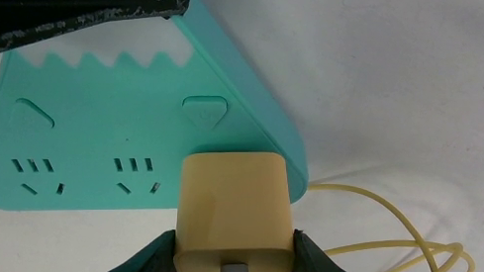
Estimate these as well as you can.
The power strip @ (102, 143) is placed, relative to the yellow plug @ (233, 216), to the left in this shot.
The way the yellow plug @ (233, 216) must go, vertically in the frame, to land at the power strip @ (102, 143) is up.
